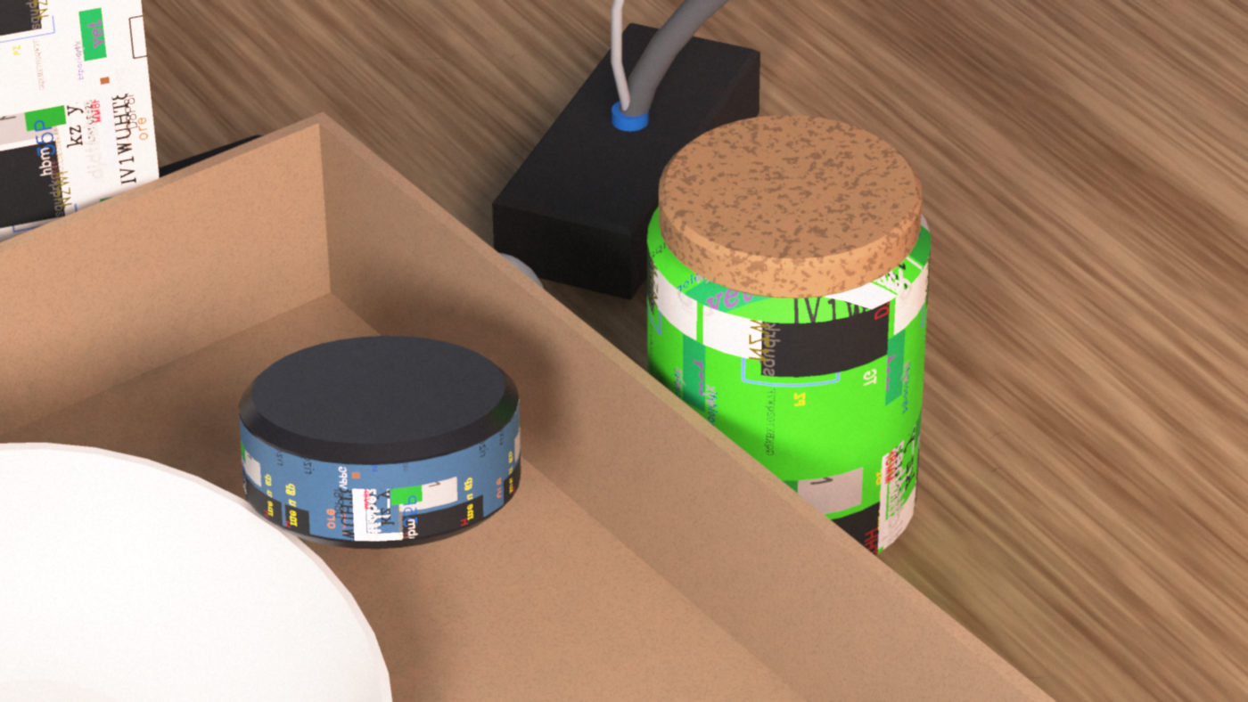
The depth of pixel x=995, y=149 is 135.2 centimeters.
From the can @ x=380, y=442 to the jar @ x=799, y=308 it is 13.3 centimeters.
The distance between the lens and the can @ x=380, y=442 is 106.4 centimeters.
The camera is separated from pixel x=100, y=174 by 120.4 centimeters.
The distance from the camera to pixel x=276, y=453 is 107.2 centimeters.
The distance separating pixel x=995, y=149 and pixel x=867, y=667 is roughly 33.4 centimeters.
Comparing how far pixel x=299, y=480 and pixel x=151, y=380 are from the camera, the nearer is pixel x=299, y=480.
